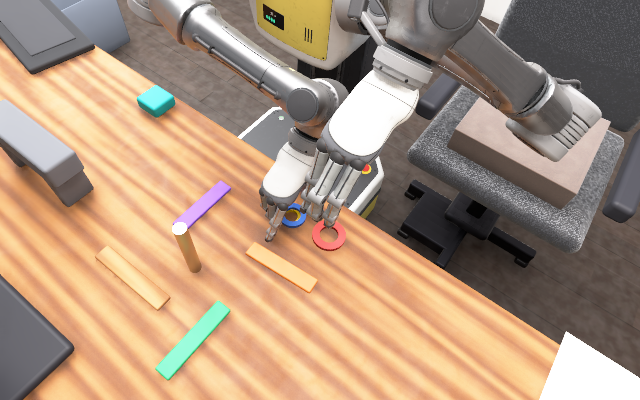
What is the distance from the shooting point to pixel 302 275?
0.760m

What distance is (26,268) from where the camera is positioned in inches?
29.10

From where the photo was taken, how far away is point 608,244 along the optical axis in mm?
1757

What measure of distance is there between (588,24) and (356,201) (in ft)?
2.798

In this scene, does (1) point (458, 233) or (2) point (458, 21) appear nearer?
(2) point (458, 21)

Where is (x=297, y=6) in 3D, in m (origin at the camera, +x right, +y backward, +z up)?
(-0.050, -0.947, 0.428)

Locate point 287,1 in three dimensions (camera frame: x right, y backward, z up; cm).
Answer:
(-7.2, -95.4, 44.3)

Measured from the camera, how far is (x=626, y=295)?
5.363 feet

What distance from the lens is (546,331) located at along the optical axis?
1533 mm

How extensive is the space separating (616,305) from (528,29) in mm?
1075

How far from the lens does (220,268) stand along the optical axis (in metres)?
0.765

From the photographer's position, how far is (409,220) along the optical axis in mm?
1645

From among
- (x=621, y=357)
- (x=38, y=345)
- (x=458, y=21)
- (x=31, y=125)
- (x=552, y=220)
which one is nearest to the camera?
(x=458, y=21)

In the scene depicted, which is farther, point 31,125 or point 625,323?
point 625,323

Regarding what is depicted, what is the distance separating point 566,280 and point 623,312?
0.714 feet

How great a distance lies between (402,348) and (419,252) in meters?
0.997

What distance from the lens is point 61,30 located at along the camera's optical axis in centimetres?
105.8

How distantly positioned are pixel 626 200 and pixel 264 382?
98.6cm

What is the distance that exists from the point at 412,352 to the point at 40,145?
2.347 feet

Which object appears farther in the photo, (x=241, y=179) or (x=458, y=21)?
(x=241, y=179)

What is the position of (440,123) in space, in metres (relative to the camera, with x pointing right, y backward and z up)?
(0.378, -1.342, 0.240)

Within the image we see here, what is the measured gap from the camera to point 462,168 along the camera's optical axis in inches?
49.09

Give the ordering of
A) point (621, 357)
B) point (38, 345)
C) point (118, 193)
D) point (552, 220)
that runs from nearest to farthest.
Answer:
point (38, 345)
point (118, 193)
point (552, 220)
point (621, 357)
